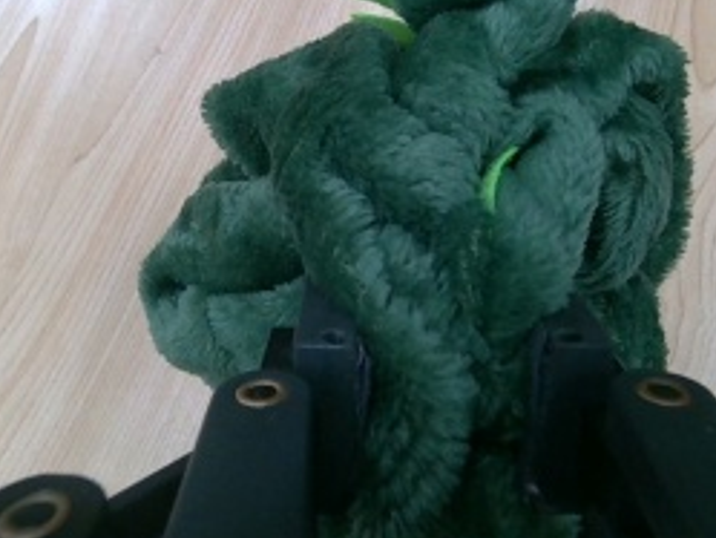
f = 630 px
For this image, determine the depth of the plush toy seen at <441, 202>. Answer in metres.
0.076 m
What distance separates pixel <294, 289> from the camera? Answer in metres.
0.095 m
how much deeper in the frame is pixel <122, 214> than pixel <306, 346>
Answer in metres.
0.168 m
